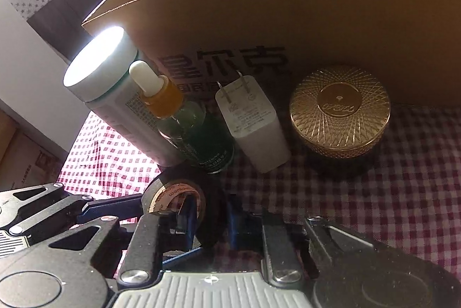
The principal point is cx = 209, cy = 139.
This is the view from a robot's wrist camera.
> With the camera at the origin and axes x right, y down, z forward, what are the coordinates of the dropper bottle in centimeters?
-1.5, -0.9, 14.5
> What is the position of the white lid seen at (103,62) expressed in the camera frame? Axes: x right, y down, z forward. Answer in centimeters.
-5.7, -4.0, 12.7
